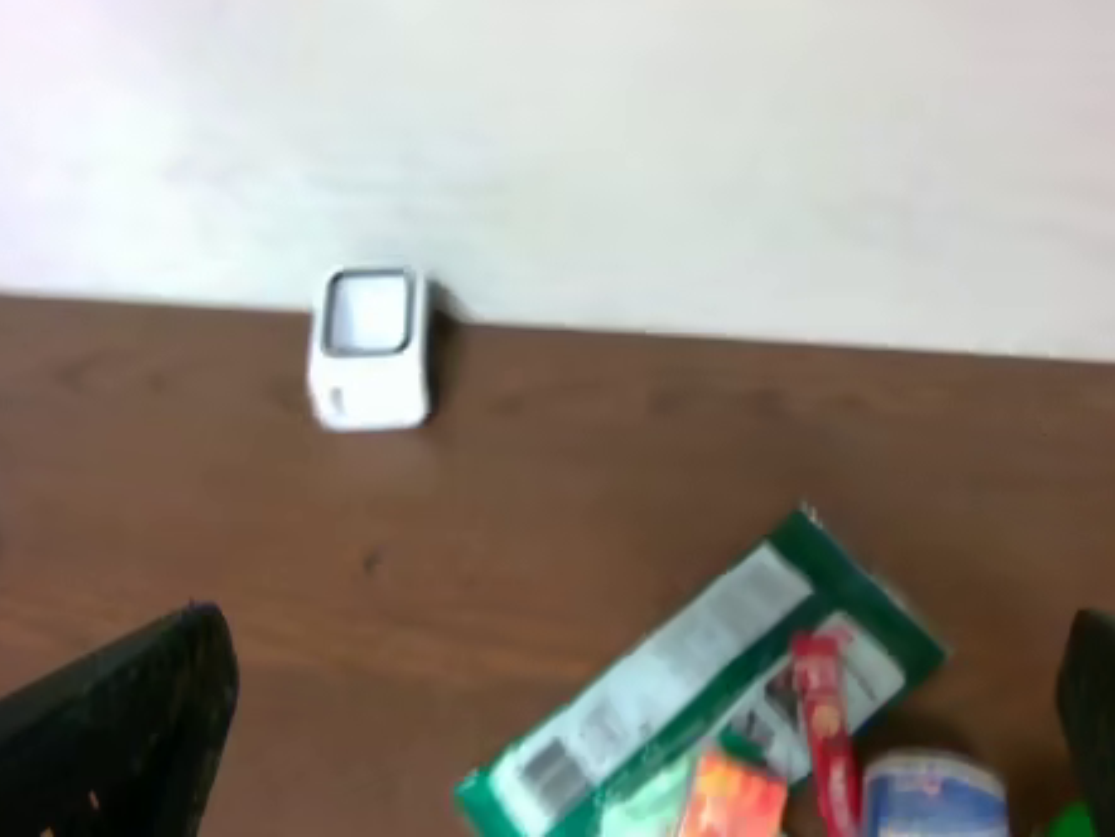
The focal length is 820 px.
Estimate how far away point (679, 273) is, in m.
0.727
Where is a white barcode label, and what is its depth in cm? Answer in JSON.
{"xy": [586, 739], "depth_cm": 49.0}
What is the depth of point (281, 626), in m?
0.557
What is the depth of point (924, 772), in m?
0.429
